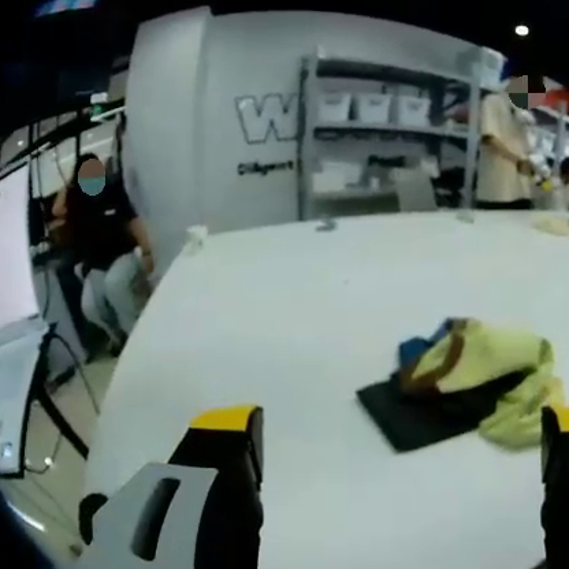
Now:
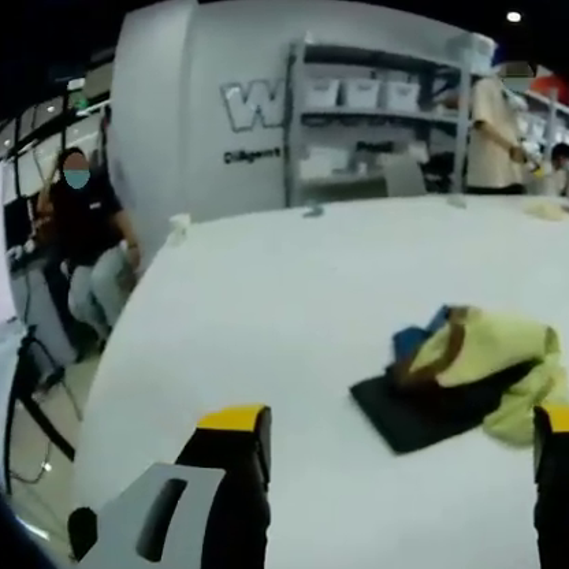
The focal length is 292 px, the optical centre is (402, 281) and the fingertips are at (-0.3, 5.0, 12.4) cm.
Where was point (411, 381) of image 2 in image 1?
[413, 387]
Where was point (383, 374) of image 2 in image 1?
[388, 379]
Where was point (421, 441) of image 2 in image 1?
[422, 441]
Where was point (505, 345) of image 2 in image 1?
[501, 355]
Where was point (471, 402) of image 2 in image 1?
[469, 407]
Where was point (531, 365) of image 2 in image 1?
[525, 374]
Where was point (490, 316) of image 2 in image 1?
[488, 328]
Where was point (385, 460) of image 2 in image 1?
[386, 459]
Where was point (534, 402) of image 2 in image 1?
[528, 408]
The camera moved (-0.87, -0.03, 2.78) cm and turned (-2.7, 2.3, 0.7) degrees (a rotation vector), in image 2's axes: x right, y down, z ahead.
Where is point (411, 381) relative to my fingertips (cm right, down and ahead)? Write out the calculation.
Match in image 1: (413, 387)
Lens distortion: small
Corrected for the turn = (413, 387) rotated by (2.7, -2.3, -0.7) degrees = (402, 372)
Shift in x = 402 − 411 = -9 px, too small to triangulate
Estimated depth ≈ 31.1 cm
Right of the camera ≈ 1.0 cm
Down from the camera ≈ 11.0 cm
From the fingertips = (right, down, depth) − fingertips = (1.0, 11.0, 31.1) − (-0.3, 5.0, 12.4) = (1.3, 6.0, 18.7) cm
Between the fingers? no
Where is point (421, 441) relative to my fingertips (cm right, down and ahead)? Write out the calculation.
Match in image 1: (422, 441)
Lens distortion: too large to triangulate
Estimated depth ≈ 26.0 cm
Right of the camera ≈ 1.9 cm
Down from the camera ≈ 15.9 cm
From the fingertips = (right, down, depth) − fingertips = (1.9, 15.9, 26.0) − (-0.3, 5.0, 12.4) = (2.2, 10.9, 13.6) cm
Between the fingers? no
